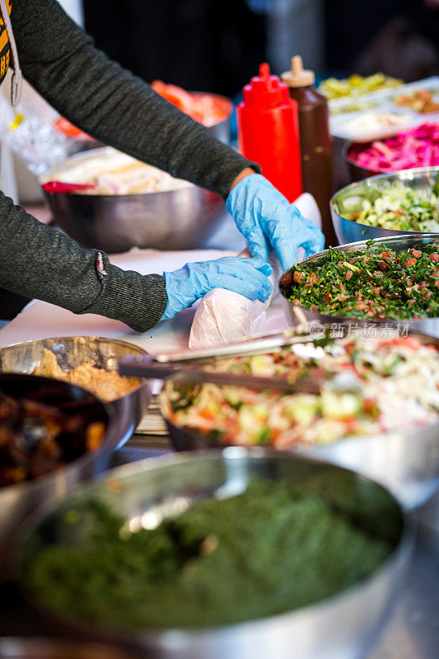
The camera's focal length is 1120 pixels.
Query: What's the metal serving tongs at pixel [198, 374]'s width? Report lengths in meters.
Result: 0.037 meters
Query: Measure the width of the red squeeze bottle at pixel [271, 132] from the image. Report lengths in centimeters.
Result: 8.5 centimeters
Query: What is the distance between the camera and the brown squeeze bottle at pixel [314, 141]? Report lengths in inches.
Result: 63.0 inches
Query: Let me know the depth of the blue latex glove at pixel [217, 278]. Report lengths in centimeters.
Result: 134.7 centimeters
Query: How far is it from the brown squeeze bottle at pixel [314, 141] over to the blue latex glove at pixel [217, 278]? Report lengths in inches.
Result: 14.0 inches
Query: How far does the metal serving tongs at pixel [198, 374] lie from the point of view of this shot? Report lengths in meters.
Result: 1.060 meters
